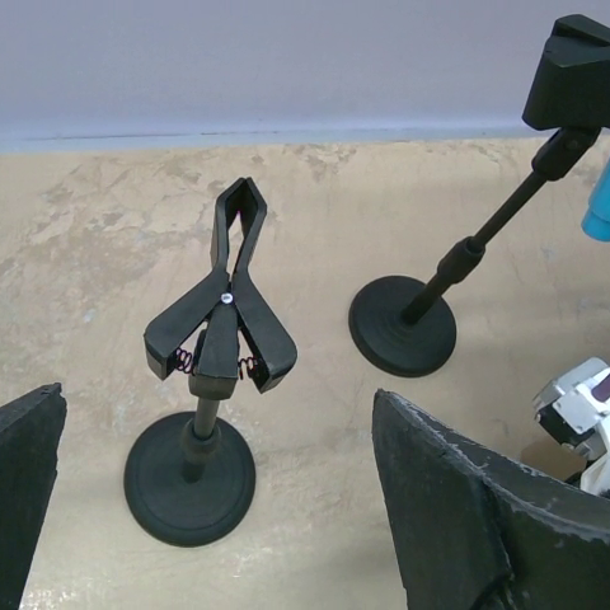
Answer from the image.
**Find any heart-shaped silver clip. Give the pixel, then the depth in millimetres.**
Heart-shaped silver clip not found.

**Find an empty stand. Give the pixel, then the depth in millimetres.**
(191, 470), 445 millimetres

